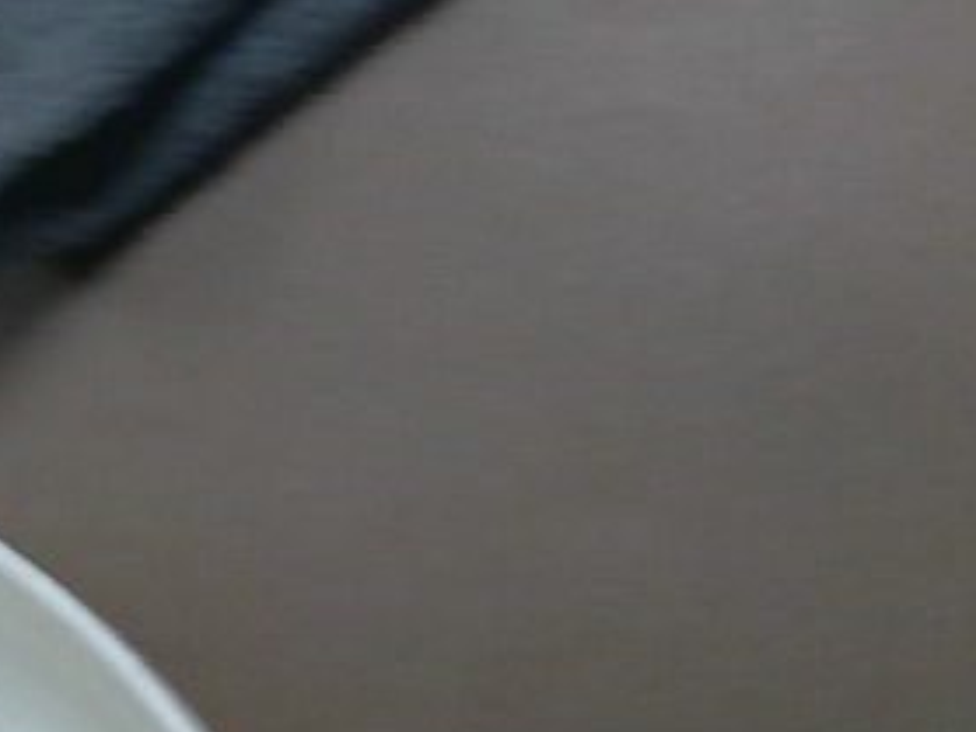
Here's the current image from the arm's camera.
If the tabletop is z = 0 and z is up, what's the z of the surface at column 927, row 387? about 0.0 in
